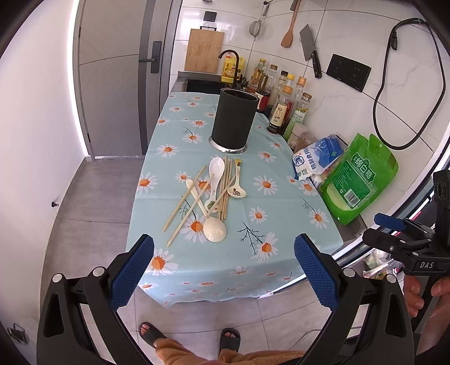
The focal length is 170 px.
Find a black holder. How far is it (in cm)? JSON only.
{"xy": [236, 108], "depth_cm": 40.5}
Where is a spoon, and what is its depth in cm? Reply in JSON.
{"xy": [216, 165], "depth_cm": 41.4}
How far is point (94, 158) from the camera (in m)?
1.514
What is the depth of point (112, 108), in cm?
120.1
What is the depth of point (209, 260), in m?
0.272
